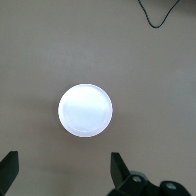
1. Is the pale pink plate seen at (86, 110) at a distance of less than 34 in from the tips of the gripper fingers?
yes
